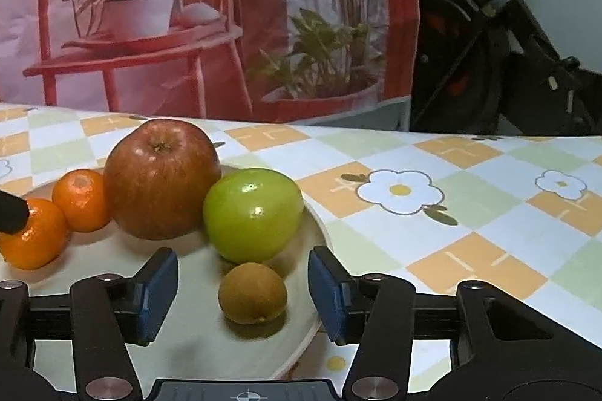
How far does the red apple near <161, 171> lie from the point of view of this shot? Roughly is fine.
Answer: about 22 centimetres
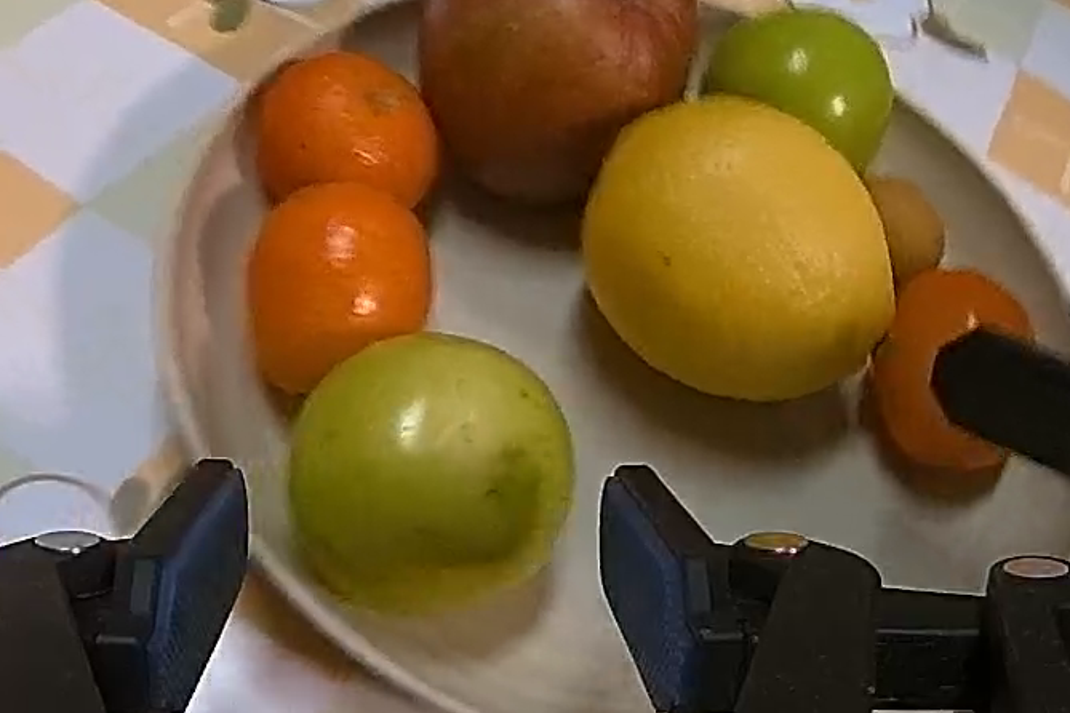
How far does the green fruit near <427, 458> lie from the point of view of this shot? Roughly is fine.
Answer: about 18 centimetres
